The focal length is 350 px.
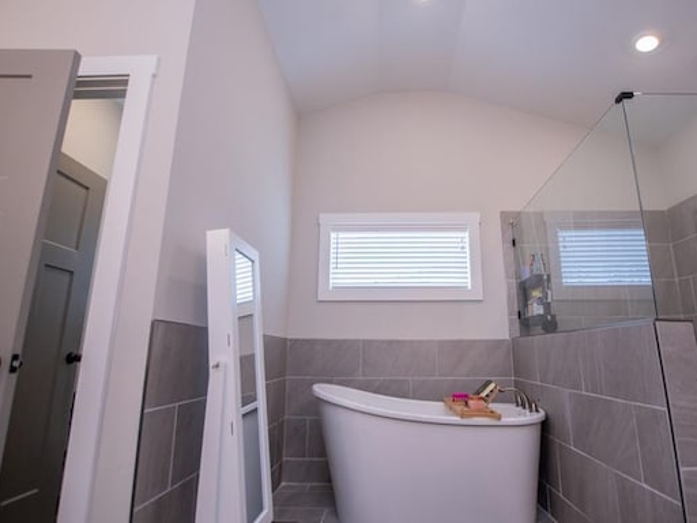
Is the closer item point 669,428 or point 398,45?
point 669,428

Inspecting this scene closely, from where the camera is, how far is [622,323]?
4.49ft

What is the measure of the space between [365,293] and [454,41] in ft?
6.35

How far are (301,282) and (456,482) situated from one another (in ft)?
5.56

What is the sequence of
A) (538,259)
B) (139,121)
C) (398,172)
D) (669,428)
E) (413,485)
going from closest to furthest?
(669,428)
(139,121)
(413,485)
(538,259)
(398,172)

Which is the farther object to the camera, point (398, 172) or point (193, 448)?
point (398, 172)

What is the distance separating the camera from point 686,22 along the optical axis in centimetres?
181

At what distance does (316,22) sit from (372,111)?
0.87 meters

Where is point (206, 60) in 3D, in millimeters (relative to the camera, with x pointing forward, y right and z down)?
(1616, -610, -874)

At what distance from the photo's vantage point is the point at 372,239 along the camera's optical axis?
2798 millimetres

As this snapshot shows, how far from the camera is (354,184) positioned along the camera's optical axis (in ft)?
9.58

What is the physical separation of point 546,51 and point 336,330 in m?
2.43

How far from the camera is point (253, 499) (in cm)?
155

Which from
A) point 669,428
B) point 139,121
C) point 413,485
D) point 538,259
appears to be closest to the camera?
point 669,428

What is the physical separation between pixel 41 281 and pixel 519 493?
2687 mm

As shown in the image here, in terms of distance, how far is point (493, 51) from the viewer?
8.07 feet

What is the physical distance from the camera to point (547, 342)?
76.9 inches

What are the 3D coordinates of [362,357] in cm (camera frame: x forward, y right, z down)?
(258, 12, 71)

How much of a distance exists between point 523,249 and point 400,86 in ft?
5.67

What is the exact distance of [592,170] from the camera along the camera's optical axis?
6.39 ft

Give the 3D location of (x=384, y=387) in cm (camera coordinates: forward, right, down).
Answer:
(251, 27, 91)

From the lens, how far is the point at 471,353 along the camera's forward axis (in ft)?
8.21
